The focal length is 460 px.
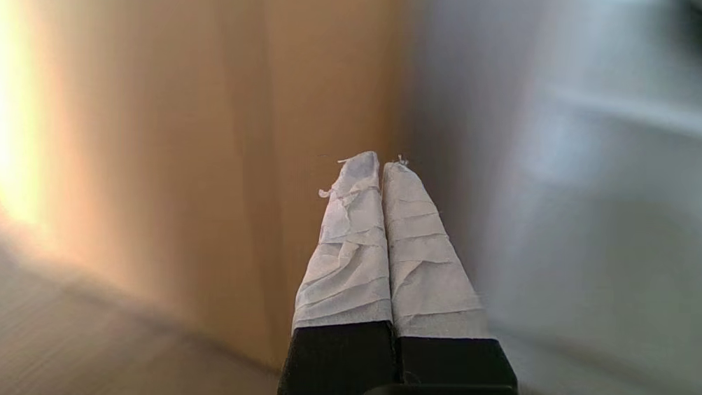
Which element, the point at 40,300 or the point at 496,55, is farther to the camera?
the point at 40,300

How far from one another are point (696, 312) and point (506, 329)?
36.0cm

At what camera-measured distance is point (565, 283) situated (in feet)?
3.051

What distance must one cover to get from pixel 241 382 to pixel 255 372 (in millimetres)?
29

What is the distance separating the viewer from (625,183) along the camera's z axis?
3.326 ft

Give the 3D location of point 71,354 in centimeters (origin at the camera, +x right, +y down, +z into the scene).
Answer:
(-54.3, 30.3, 85.1)

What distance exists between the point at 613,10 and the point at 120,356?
3.559 feet

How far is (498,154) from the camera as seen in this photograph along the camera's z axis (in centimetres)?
50.2

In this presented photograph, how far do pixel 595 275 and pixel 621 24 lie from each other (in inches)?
19.14

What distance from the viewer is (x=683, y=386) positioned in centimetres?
76.4

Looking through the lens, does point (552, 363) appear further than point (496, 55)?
Yes

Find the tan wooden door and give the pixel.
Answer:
(199, 108)

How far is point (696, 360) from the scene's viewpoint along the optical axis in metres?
0.797

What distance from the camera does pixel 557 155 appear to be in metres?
1.032

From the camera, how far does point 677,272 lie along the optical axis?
3.087 feet

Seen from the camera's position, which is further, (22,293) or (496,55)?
(22,293)

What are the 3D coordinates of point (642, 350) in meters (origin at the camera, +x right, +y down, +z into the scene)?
(0.511, 0.269, 0.813)

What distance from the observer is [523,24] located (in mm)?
415
